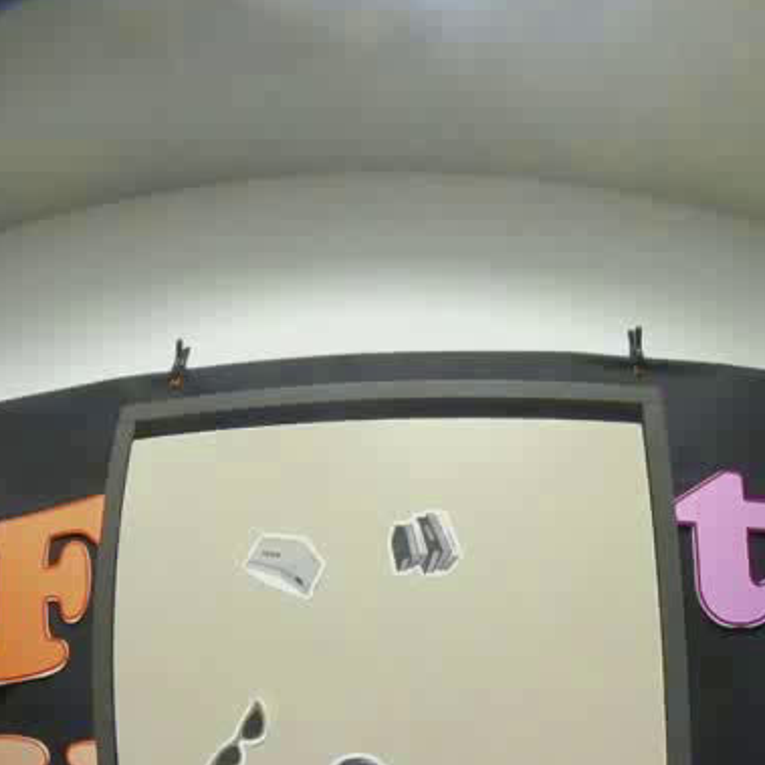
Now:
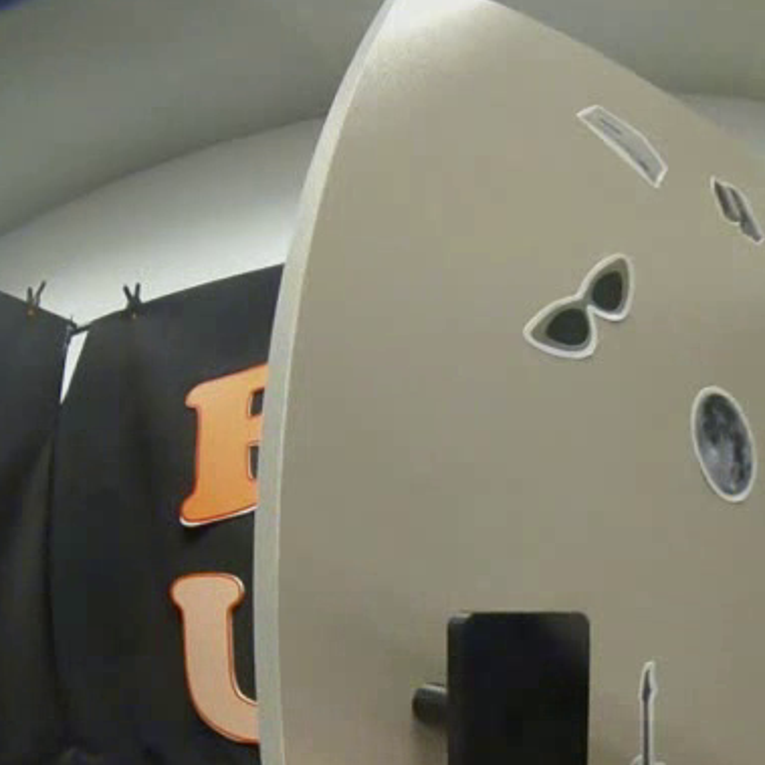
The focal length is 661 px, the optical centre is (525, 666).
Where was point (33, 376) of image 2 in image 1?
out of view
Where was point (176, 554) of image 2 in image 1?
out of view
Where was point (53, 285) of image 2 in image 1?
out of view
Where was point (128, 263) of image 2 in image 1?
out of view
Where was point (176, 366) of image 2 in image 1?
out of view
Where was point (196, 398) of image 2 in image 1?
out of view
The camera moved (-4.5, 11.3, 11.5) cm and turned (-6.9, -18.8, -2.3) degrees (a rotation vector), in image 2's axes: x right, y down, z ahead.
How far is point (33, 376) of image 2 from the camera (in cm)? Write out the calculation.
Match in image 1: out of view, so can't triangulate
Depth ≈ 88.3 cm
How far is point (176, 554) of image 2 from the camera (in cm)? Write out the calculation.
Match in image 1: out of view, so can't triangulate
Depth ≈ 91.4 cm
